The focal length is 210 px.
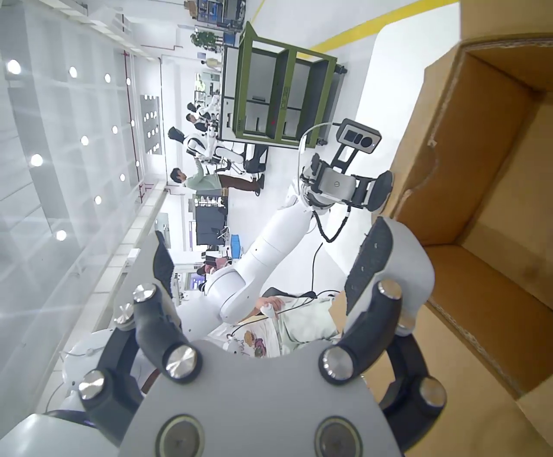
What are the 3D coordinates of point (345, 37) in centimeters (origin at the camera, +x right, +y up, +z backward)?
(57.2, 135.7, -144.0)

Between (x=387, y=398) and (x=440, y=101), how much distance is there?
9.34 inches

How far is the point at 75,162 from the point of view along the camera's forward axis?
4299 mm

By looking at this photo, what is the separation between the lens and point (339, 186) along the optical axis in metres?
0.320

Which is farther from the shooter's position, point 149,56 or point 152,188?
point 152,188

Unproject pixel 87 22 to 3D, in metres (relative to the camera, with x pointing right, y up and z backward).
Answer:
(-3.890, 4.204, -3.830)

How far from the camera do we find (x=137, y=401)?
0.197ft

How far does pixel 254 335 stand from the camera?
39.21 inches

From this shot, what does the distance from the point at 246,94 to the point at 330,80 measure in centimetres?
61.2

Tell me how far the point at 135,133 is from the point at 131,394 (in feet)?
25.274

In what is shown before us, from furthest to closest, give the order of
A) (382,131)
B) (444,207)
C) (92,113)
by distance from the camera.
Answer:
1. (92,113)
2. (382,131)
3. (444,207)

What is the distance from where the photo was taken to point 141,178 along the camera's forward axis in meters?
6.492

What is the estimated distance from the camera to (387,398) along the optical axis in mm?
66

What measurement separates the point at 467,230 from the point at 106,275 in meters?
6.991

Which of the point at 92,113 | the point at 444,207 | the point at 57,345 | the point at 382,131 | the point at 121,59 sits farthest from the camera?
the point at 121,59

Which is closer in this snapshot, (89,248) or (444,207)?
(444,207)

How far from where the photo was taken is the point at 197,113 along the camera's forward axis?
4.202 meters

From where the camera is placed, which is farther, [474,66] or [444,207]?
[444,207]

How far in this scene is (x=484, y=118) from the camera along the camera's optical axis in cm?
18.4

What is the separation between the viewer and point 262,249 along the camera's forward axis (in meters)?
0.451

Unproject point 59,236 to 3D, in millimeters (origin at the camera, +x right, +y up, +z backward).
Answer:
(-4419, -358, -4071)

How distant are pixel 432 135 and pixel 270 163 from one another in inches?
118.28

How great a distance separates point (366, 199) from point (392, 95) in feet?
0.878
